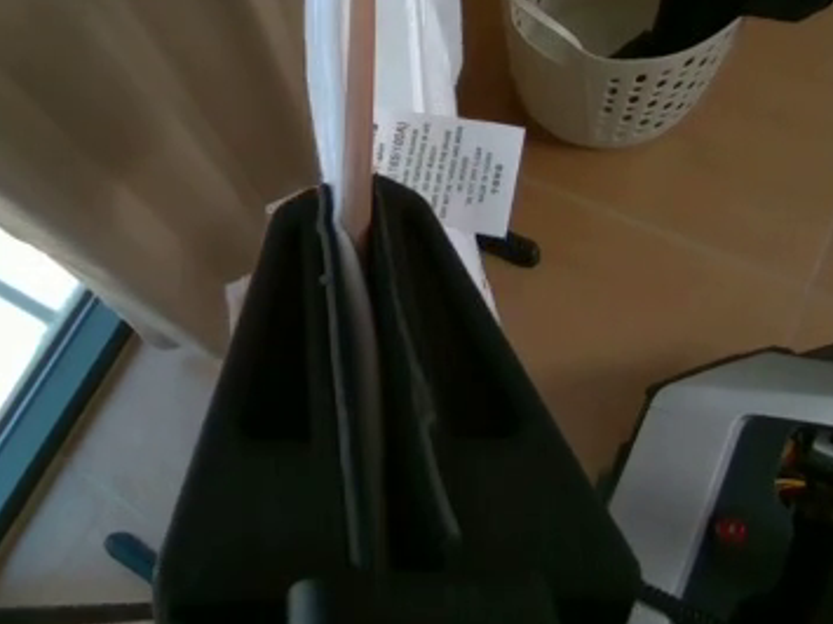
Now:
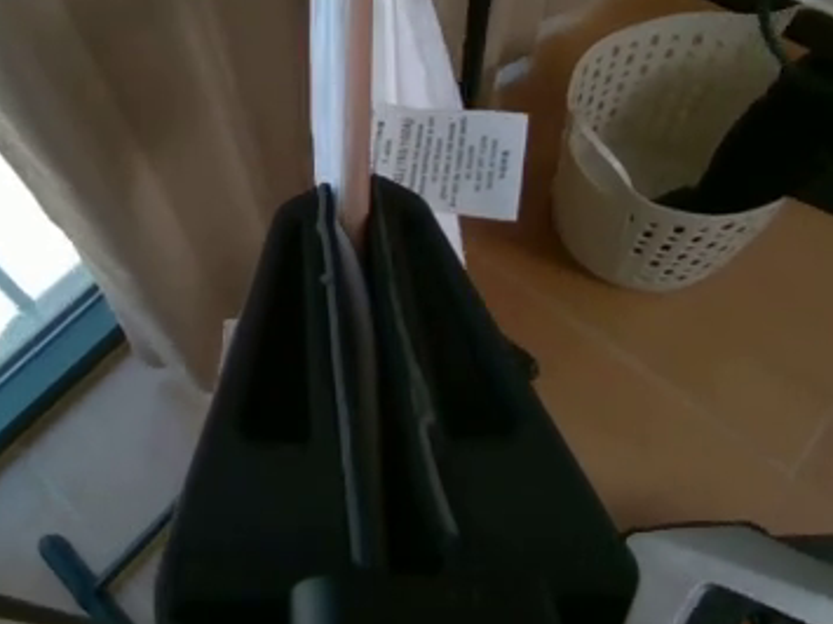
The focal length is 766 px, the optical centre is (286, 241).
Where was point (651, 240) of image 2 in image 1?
[617, 96]
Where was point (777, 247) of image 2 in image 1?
[747, 68]
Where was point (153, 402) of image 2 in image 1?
[177, 381]
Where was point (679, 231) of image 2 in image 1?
[642, 79]
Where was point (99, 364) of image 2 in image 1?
[119, 356]
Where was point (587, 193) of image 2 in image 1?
[543, 67]
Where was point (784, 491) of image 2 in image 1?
[804, 306]
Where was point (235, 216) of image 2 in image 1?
[201, 185]
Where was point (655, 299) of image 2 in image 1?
[638, 152]
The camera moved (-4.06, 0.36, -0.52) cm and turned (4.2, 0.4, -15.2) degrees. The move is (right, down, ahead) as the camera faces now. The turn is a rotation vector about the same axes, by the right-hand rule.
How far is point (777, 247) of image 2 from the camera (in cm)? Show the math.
Match in image 1: (747, 68)
Lens distortion: too large to triangulate
Depth ≈ 135.1 cm
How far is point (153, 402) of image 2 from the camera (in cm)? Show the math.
Match in image 1: (177, 381)
Lens distortion: small
Corrected for the turn = (177, 381) rotated by (-4.2, -0.4, 15.2) degrees = (129, 404)
Parallax in x = 129 - 153 = -24 px
Pixels from centre = 129 - 286 = -157 px
Depth = (focal length × move right - pixels from centre × move ahead) / parallax = (766 × (-4.06) - (-157) × (-0.52)) / (-24) = (-3109.96 - 81.64) / (-24) = -3191.6 / (-24) = 133.0 cm
